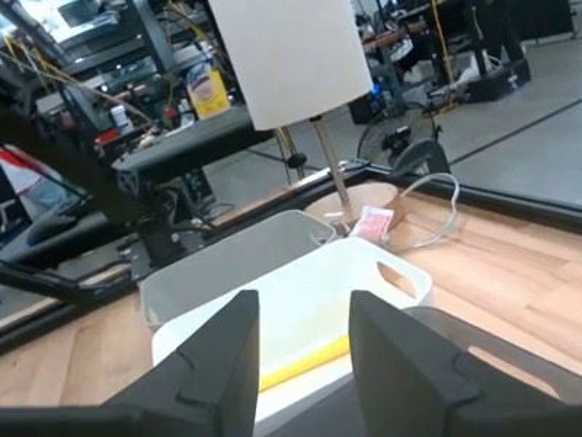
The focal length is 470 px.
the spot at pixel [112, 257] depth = 0.96 metres.
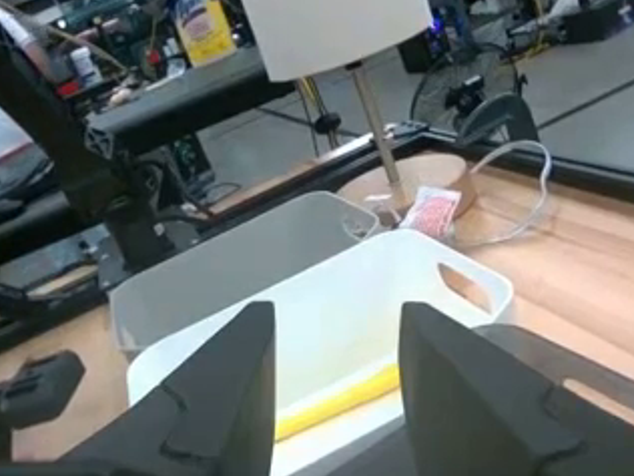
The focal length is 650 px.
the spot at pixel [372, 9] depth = 0.54 metres.
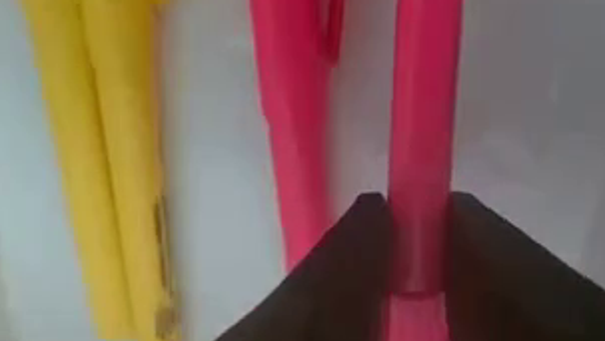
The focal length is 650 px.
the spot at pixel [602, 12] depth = 0.10 metres.
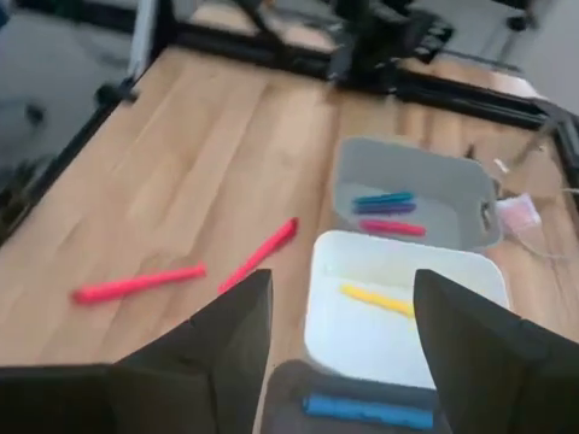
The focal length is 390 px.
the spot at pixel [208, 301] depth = 0.43 metres.
